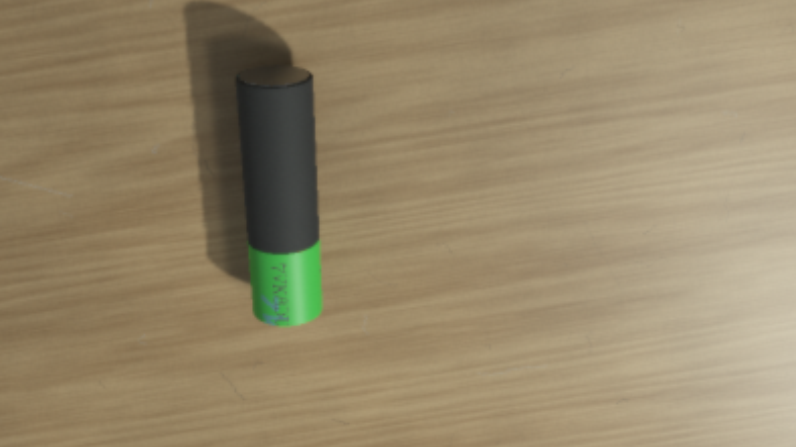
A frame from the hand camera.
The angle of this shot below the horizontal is 65°.
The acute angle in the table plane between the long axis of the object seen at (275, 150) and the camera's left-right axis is 90°.
